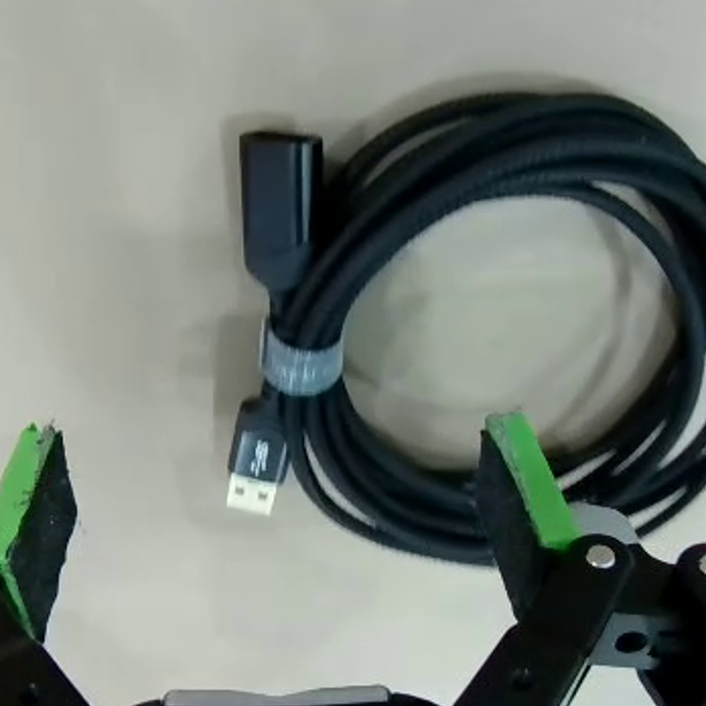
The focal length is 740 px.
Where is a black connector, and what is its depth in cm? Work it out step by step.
Pixel: (280, 161)
Endpoints: (280, 132), (280, 293)
Apparent size = 293 - 132 = 161 px
Actual size ~ 3.4 cm
Depth = focal length * actual size / apparent size = 740 * 3.4 / 161 = 15.6 cm
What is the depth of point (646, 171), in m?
0.144
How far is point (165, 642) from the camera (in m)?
0.211
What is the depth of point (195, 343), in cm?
17.6
